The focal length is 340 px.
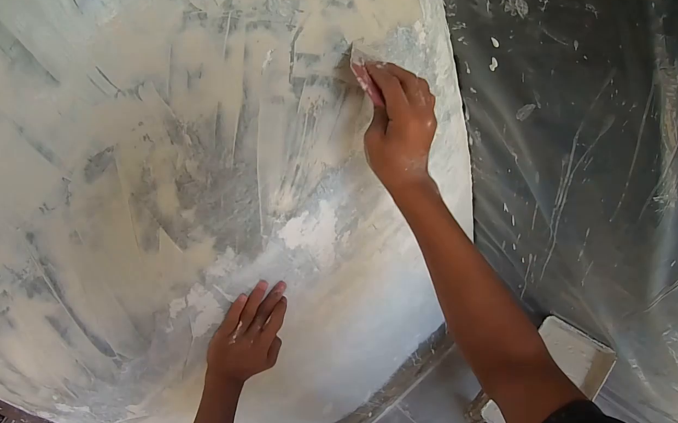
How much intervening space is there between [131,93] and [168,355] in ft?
1.160

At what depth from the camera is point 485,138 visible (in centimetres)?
56.5

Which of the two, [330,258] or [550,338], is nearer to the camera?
[330,258]

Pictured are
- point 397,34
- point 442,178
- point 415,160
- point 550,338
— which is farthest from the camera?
point 550,338

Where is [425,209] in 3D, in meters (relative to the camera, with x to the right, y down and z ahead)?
(0.089, -0.001, 0.341)

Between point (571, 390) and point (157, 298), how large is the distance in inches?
18.01

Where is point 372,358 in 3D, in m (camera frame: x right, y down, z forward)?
(0.090, 0.397, 0.838)

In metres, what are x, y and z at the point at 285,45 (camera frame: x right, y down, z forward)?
(-0.055, -0.171, 0.313)

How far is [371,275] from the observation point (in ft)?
1.981

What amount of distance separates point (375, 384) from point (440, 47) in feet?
3.148

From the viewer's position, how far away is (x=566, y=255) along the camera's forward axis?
22.88 inches

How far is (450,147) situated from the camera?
22.65 inches

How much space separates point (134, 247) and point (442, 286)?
332mm

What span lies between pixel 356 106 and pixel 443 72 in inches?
7.16

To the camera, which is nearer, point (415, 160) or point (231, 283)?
point (415, 160)

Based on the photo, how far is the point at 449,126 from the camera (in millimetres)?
548

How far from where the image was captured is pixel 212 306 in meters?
0.413

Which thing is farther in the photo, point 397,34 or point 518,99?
point 518,99

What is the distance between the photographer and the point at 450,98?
516mm

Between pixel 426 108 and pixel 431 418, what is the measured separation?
1322 millimetres

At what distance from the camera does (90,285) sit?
28.7 cm

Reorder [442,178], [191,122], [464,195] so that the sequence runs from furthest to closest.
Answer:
[464,195] > [442,178] > [191,122]

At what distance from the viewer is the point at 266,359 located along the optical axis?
45.9 centimetres
